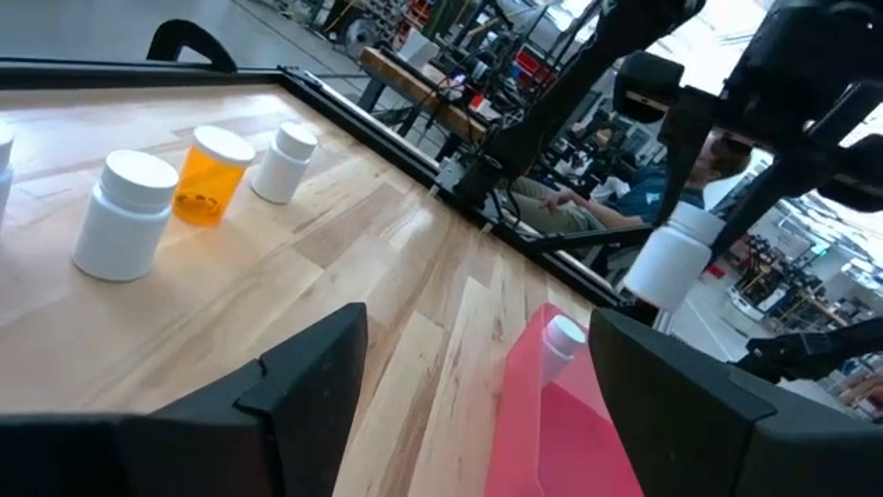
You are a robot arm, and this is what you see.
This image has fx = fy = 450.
What is the longest dimension of the smooth white bottle located at (667, 269) (meters)?

About 0.071 m

What's the camera's distance to the glossy red-pink basket located at (559, 457) (meters)?

About 0.377 m

From this photo, how wide is the smooth white bottle located at (667, 269) (meters)?

About 0.039 m

Let me know the depth of the white cap located at (222, 144). Give it in meters.

About 0.331 m

